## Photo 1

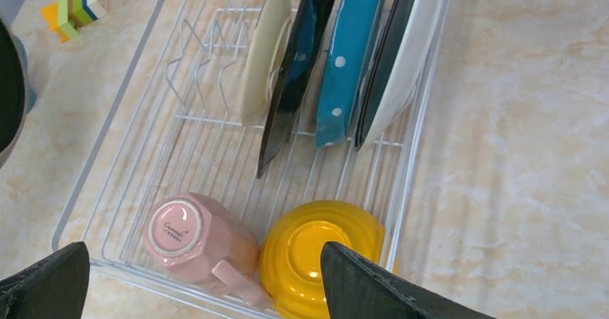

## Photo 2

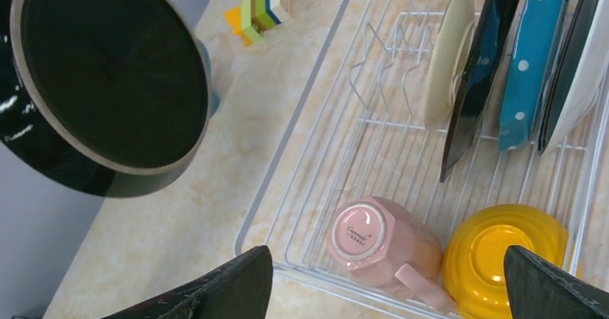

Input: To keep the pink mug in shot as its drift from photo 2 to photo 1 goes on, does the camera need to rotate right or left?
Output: Left.
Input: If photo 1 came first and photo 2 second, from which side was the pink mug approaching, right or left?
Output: Left.
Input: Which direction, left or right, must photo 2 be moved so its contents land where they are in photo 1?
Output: Left.
